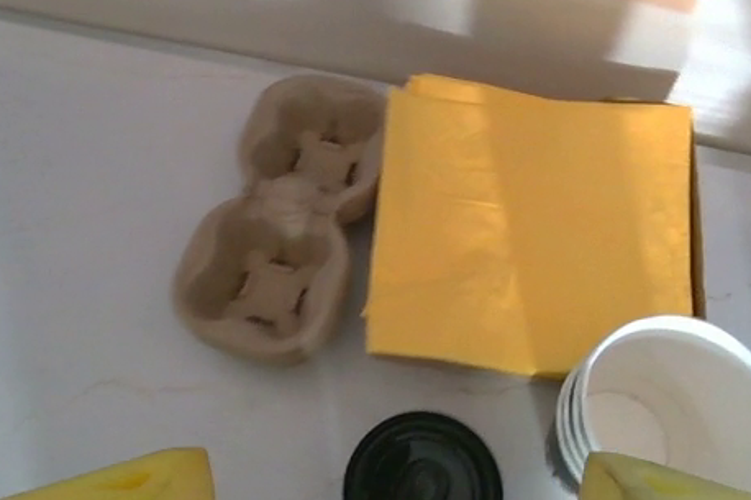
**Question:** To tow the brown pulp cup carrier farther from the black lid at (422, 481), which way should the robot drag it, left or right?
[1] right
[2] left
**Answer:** 2

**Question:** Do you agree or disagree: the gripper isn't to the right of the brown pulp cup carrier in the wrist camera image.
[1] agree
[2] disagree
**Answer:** 2

